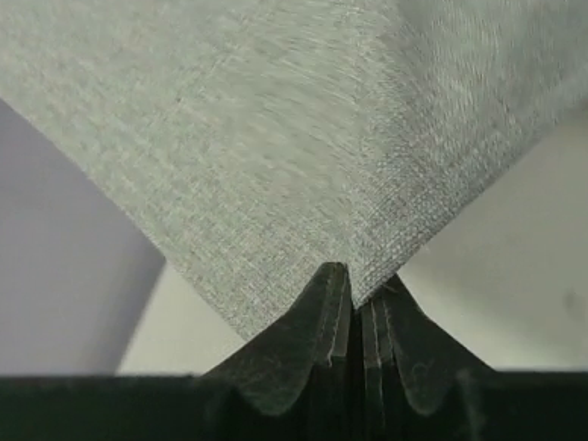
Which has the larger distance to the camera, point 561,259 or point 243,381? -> point 561,259
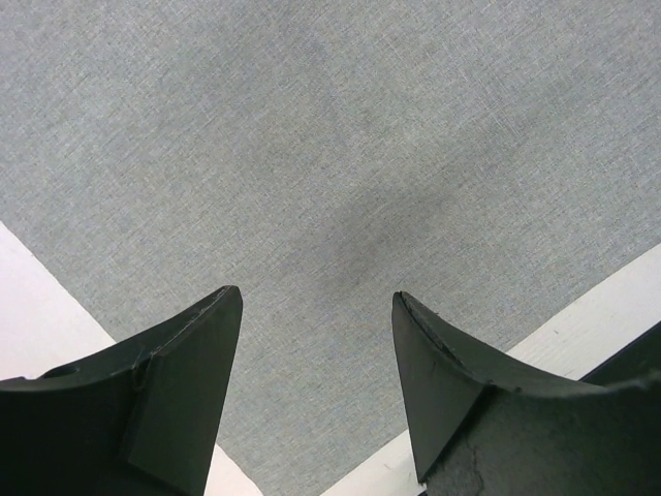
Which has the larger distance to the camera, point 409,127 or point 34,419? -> point 409,127
